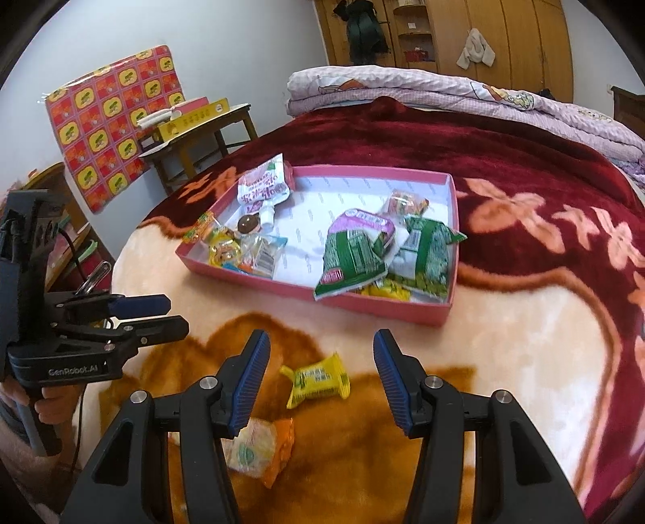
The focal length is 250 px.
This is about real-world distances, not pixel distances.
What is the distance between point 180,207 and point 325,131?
1.319ft

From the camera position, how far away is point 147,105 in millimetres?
935

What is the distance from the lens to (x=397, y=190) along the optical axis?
248mm

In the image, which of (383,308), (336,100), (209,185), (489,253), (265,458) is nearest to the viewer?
(265,458)

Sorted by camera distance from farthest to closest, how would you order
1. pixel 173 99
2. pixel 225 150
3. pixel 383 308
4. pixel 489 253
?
1. pixel 225 150
2. pixel 173 99
3. pixel 489 253
4. pixel 383 308

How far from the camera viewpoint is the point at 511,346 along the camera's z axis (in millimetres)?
141

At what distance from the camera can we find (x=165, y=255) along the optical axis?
313 mm

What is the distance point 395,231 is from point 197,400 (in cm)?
20.3

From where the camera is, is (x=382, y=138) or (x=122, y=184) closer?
(x=382, y=138)

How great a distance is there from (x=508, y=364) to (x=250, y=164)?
52.7cm

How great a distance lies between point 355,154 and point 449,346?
0.36 m

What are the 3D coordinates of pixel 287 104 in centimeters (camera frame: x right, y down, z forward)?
(-17.9, -82.3, 101.3)

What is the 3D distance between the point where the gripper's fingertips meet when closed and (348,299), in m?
0.05

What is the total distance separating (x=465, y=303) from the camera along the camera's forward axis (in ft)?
0.57

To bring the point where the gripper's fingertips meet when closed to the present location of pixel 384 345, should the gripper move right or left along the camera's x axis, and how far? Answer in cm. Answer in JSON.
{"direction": "right", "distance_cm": 2.5}

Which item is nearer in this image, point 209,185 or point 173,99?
point 209,185

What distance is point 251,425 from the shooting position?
13.1cm

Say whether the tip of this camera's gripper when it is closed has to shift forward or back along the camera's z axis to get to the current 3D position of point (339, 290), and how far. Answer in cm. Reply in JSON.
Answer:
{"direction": "forward", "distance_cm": 3.9}

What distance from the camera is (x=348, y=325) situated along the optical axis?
0.19m

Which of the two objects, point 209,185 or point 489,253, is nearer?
point 489,253

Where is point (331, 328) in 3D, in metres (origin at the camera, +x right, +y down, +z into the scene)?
(0.006, 0.045, 0.191)

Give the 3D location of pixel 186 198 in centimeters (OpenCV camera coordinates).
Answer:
(-27.4, -14.5, 42.6)

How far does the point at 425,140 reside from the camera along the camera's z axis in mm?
437

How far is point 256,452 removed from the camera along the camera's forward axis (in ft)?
0.39

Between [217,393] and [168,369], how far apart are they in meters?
0.17

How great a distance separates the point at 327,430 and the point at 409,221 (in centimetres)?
17.1

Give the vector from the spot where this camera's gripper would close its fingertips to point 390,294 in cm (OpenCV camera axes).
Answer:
(4.6, -2.1, 4.0)
